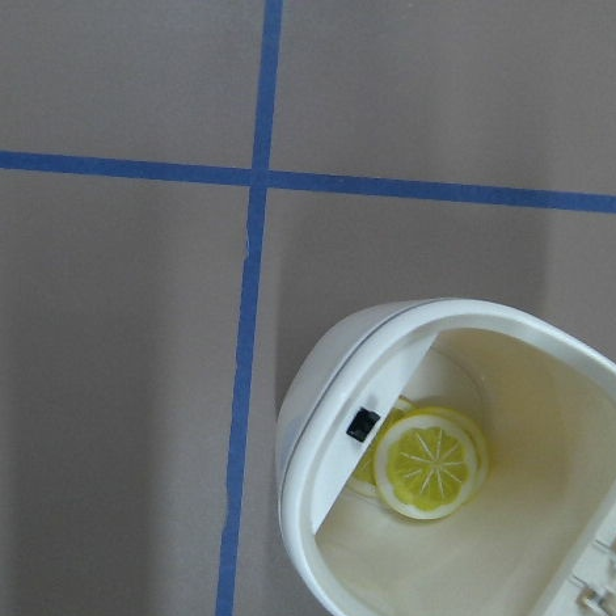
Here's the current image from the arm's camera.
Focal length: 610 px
(1) What's the yellow lemon slice at <427, 458>'s width, in inches?
Solution: 2.3
(2) What distance separates the yellow lemon slice at <427, 458> from the camera, in inches?
Solution: 13.2
